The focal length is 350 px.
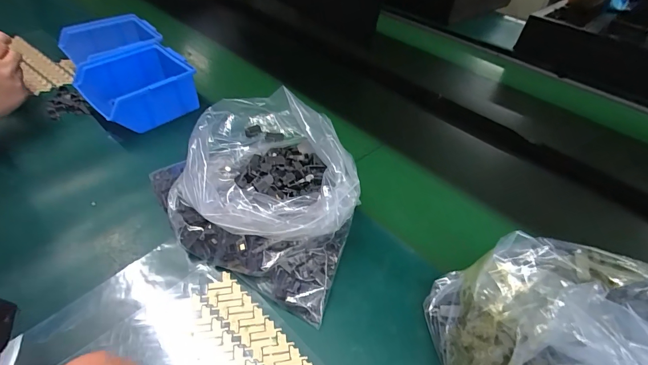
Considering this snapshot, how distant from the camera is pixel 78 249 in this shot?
0.359m

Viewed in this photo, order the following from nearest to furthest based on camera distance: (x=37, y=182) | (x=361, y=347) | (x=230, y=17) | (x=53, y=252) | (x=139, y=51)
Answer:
(x=361, y=347), (x=53, y=252), (x=37, y=182), (x=139, y=51), (x=230, y=17)

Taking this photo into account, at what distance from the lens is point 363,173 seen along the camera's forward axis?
0.464 meters

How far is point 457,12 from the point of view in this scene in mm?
1013

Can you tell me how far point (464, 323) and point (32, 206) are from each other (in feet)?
1.498

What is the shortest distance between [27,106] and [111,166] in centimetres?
19.3

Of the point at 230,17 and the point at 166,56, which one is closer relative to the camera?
the point at 166,56

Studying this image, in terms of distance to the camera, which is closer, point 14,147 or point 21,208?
point 21,208

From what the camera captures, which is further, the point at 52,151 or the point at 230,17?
the point at 230,17

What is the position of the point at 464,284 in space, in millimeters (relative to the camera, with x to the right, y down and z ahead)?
(124, 90, 307)

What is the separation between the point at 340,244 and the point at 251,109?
0.608 ft

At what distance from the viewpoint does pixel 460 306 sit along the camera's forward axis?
0.288m

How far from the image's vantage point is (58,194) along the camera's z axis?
0.403 m

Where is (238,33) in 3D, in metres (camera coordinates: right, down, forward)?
(-0.204, -0.355, 0.829)

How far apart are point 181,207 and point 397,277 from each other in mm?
227

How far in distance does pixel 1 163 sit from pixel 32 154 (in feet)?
0.103

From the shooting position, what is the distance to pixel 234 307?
12.71 inches

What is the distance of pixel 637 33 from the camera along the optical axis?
2.859 ft

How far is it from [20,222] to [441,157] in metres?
0.564

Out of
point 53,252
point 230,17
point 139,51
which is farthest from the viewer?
point 230,17

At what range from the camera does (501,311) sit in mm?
253

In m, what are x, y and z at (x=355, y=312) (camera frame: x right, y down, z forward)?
(0.030, 0.121, 0.324)

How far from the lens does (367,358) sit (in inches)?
11.70
